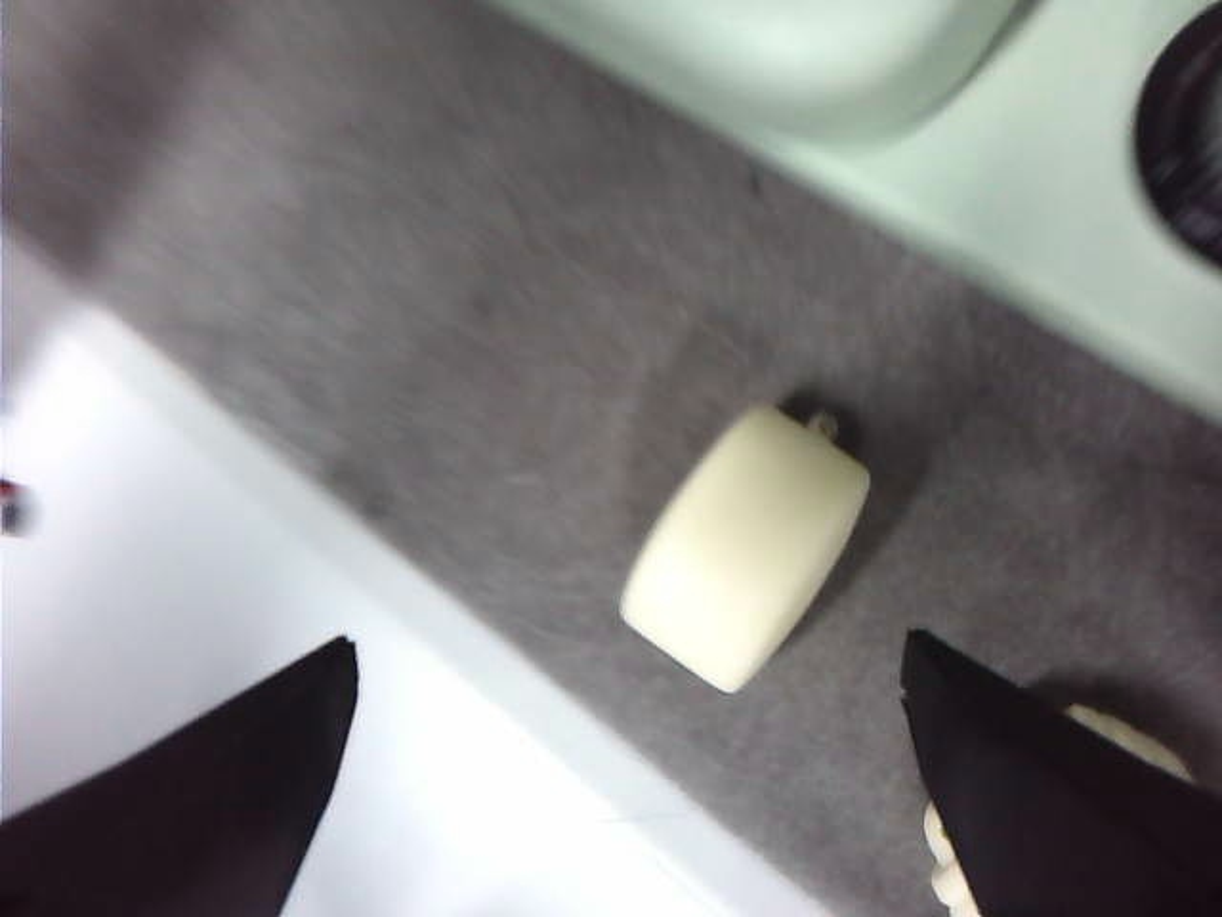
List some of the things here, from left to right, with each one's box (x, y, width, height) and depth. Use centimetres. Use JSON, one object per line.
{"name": "light green plastic tray", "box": [493, 0, 729, 420], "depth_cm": 14.4}
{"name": "pale yellow block", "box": [621, 407, 248, 285], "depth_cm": 17.6}

